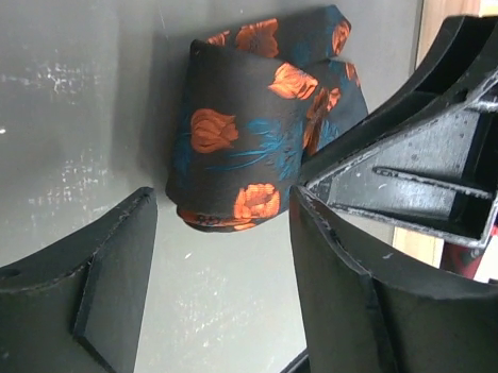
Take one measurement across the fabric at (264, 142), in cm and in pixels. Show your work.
True span: about 9.4 cm
Opposite edges: (242, 26), (278, 214)
Apparent span = sqrt((278 - 242)^2 + (214 - 26)^2) = 191 px
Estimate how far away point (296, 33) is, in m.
0.239
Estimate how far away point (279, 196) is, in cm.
18.2
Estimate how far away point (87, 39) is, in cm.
15.9
